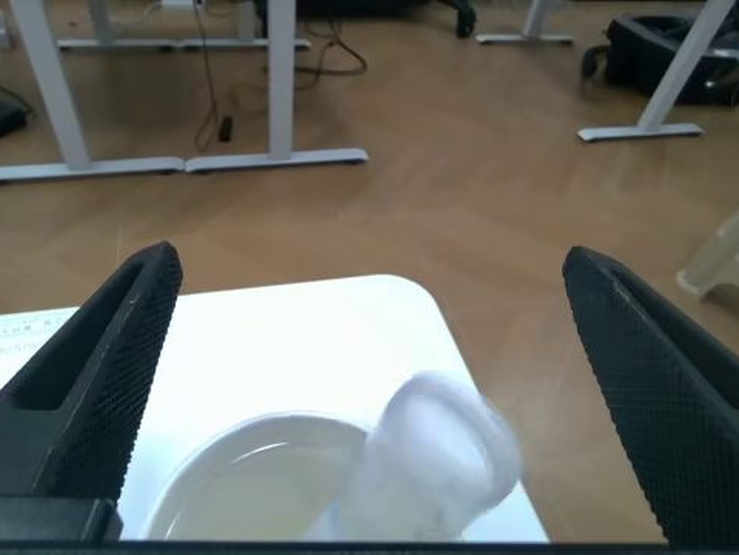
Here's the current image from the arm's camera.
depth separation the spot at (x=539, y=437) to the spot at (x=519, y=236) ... 47cm
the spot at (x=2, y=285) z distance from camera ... 113cm
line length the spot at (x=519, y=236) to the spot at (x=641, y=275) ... 35cm
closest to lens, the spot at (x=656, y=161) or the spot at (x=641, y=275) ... the spot at (x=641, y=275)
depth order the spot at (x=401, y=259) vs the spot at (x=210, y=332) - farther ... the spot at (x=401, y=259)
